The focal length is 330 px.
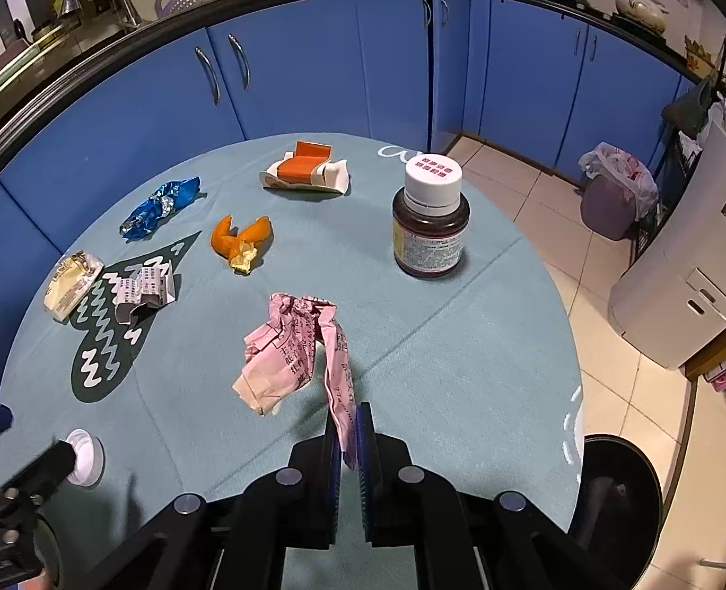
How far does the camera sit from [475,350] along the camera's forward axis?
6.75 inches

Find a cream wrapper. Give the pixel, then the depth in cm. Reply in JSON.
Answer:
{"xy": [72, 285], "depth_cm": 22.1}

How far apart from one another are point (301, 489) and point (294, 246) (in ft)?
0.60

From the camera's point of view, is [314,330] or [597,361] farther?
[597,361]

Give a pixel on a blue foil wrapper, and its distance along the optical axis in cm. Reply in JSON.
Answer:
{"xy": [162, 208], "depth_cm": 26.2}

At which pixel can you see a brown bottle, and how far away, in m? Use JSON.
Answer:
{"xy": [429, 224], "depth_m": 0.166}

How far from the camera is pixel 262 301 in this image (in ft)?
0.67

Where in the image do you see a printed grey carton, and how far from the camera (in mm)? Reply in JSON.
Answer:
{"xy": [143, 291], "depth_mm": 195}

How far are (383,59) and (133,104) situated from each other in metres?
0.64

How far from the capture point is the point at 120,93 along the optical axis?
293 millimetres

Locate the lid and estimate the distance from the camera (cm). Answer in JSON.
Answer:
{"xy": [82, 456], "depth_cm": 13.9}

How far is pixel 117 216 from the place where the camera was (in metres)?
0.30

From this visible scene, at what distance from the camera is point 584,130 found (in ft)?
3.12

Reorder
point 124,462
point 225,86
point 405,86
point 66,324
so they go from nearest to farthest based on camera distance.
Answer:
point 124,462 → point 66,324 → point 225,86 → point 405,86

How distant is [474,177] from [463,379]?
123.8 centimetres

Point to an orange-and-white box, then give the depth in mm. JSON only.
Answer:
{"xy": [307, 174], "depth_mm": 235}

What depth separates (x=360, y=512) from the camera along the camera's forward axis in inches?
5.06

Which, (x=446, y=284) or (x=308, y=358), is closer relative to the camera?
(x=308, y=358)

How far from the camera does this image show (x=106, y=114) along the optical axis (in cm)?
29.3

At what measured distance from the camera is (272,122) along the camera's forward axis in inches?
22.05

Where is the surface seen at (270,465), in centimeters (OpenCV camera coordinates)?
(-4.7, 8.5, 14.4)

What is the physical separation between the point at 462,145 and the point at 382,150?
127.5cm

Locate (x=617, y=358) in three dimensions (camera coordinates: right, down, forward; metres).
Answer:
(0.770, 0.163, 0.746)
